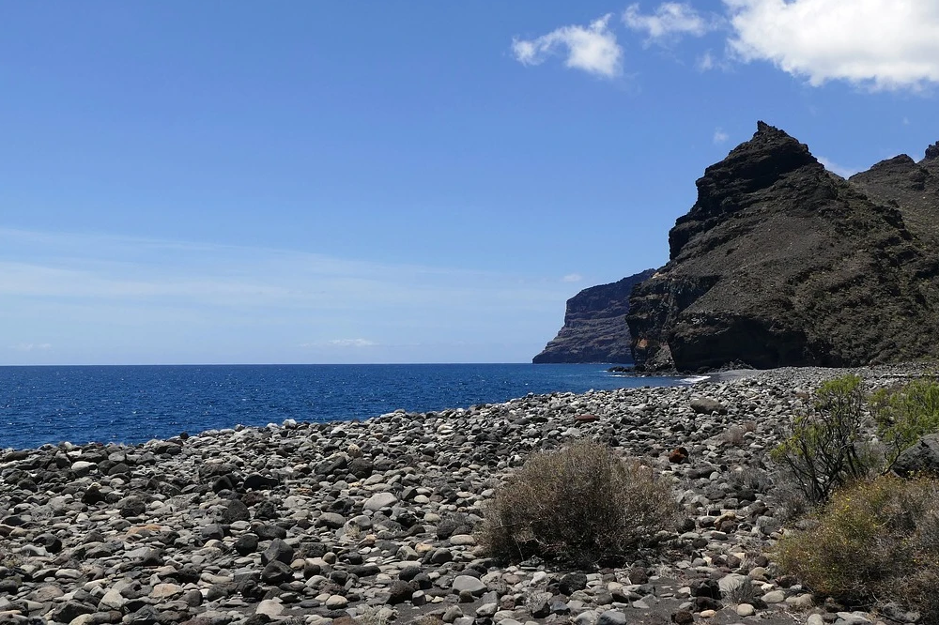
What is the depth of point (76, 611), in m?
6.414
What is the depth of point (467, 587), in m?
6.742
